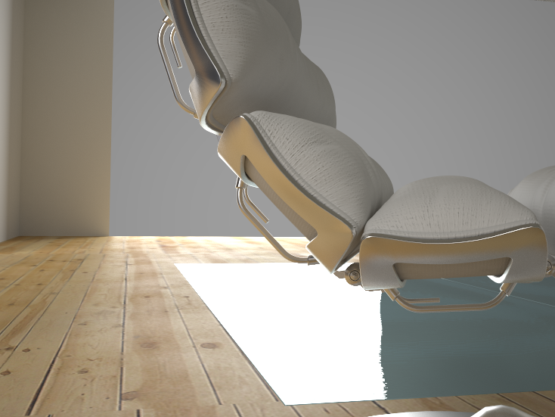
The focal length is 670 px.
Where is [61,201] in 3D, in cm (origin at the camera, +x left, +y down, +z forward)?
(186, -6, 581)

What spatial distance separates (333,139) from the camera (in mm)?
517

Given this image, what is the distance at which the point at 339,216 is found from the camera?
464mm

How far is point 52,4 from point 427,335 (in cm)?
515

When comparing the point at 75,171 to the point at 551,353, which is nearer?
the point at 551,353

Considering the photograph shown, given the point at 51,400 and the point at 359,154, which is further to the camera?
the point at 51,400

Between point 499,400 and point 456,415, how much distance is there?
303 mm

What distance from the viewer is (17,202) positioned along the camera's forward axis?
5.64m

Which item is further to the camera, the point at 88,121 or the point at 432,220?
the point at 88,121

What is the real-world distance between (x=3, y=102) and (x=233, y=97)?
4808 millimetres

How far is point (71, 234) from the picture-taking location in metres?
5.83

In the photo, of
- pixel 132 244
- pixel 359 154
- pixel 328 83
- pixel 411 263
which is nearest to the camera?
pixel 411 263

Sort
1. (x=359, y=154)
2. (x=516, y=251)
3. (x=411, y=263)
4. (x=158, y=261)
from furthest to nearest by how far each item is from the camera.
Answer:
(x=158, y=261) → (x=359, y=154) → (x=411, y=263) → (x=516, y=251)

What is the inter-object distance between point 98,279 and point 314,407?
5.98 ft

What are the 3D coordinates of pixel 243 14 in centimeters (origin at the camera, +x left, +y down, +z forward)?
(3, -15, 51)

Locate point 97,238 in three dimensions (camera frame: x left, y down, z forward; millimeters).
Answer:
(1464, 246, 5506)

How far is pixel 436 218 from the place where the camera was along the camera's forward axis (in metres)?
0.46

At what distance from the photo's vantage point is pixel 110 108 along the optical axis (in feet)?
19.3

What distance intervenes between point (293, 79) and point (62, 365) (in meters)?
0.93

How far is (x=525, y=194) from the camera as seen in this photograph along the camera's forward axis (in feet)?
2.51

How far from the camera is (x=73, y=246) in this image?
181 inches

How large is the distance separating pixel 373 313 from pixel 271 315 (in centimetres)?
30

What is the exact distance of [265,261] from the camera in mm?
3650
